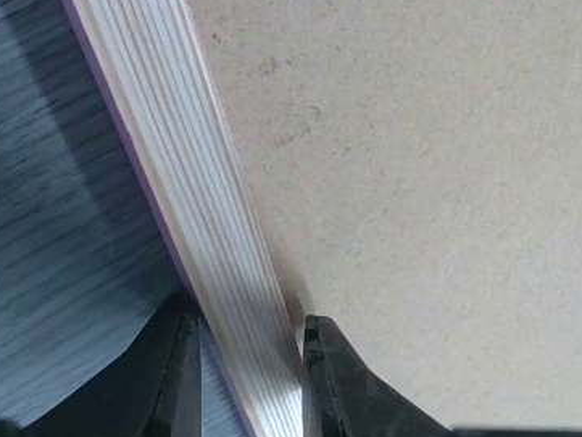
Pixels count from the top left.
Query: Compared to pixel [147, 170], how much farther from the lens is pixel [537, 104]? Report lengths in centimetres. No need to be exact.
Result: 4 cm.
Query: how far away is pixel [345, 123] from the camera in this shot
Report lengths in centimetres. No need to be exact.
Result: 14 cm.
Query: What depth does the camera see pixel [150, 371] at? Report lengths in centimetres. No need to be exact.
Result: 10 cm.
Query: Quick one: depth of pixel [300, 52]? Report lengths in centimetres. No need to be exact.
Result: 13 cm.
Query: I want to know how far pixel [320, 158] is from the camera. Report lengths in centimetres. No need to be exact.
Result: 15 cm.
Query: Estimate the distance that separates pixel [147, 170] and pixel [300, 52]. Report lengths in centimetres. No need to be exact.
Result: 4 cm.
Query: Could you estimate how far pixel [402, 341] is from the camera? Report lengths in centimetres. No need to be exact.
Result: 19 cm.
